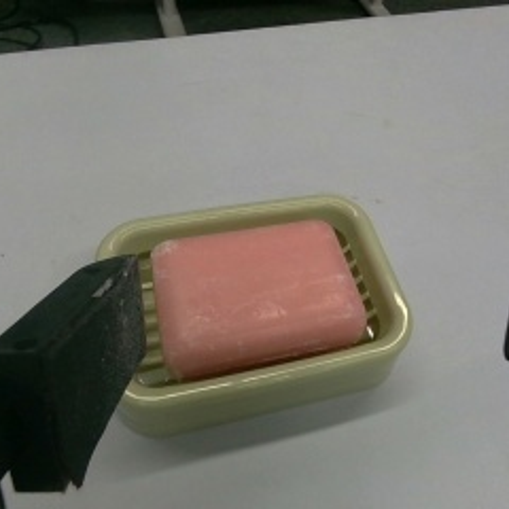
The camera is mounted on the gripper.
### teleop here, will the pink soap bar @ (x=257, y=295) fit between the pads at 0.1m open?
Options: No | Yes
Yes

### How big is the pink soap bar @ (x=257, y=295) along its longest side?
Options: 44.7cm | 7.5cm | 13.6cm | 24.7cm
7.5cm

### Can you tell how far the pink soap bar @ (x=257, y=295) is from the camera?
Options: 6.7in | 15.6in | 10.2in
6.7in

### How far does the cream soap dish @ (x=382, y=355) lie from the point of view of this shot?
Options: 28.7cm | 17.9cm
17.9cm

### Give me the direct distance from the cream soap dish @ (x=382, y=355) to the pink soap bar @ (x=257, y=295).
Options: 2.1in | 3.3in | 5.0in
2.1in

